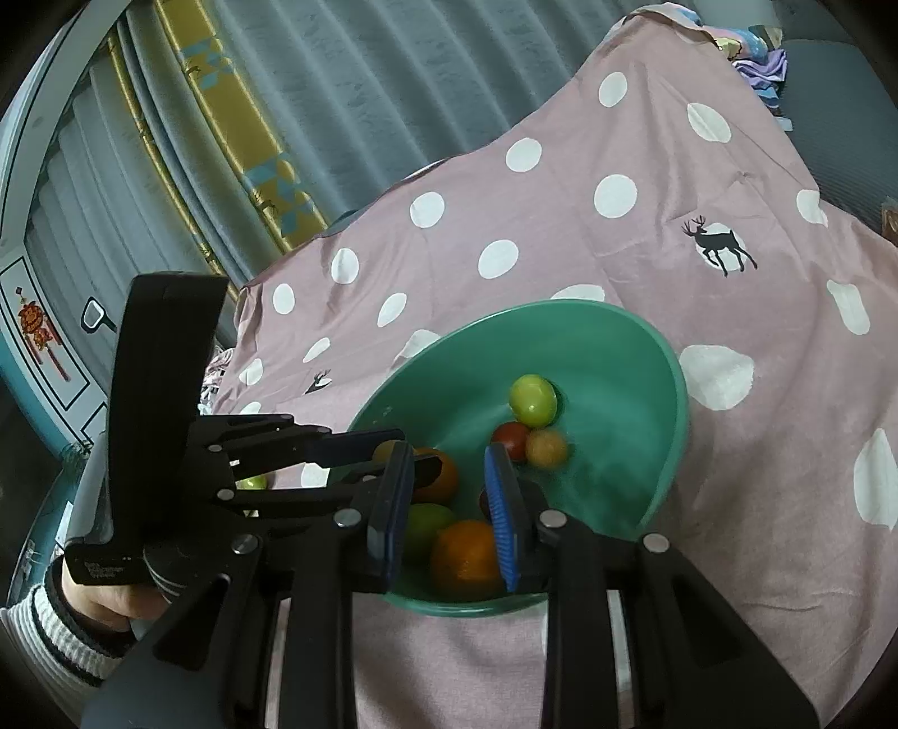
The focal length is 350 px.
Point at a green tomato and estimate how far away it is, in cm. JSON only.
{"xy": [531, 398], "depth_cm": 23.8}
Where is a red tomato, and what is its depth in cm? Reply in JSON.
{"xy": [512, 434], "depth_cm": 22.7}
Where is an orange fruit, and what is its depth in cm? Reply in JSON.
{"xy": [463, 555], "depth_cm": 15.2}
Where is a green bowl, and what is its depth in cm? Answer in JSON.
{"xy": [615, 375], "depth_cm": 20.6}
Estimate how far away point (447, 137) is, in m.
0.86
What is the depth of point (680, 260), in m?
0.31
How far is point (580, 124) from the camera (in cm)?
41.5
